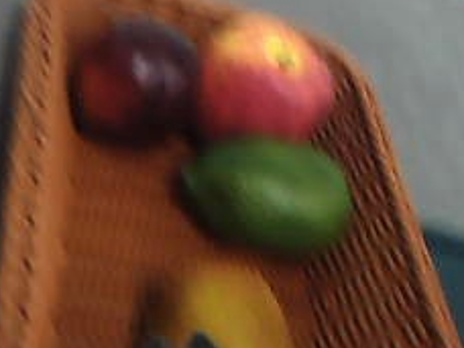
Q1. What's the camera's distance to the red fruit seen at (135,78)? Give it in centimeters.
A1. Close to 42.2 centimeters.

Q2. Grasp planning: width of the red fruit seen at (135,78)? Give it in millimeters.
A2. Looks like 56 millimeters.

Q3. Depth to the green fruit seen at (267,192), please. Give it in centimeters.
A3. Its depth is about 41.5 centimeters.

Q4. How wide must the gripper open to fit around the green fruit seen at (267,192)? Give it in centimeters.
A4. I'd say 5.0 centimeters.

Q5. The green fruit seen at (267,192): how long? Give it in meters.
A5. It's about 0.081 meters long.

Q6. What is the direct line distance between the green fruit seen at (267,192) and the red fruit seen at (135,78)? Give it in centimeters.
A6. Roughly 7.9 centimeters.

